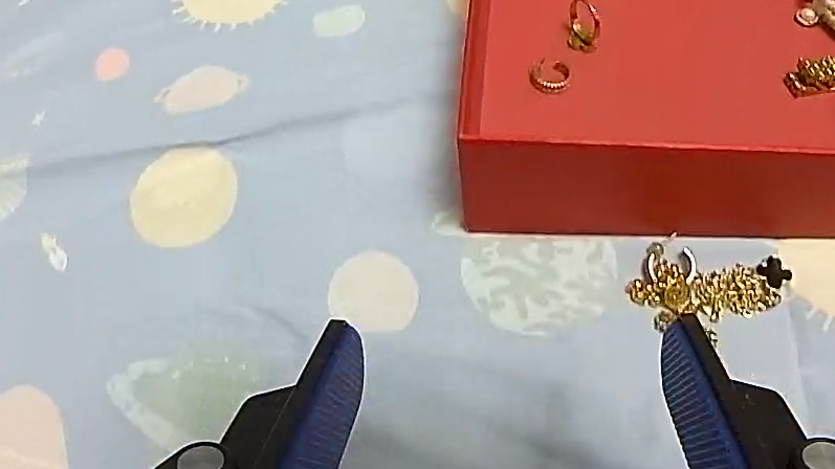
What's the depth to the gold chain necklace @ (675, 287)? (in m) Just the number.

0.210

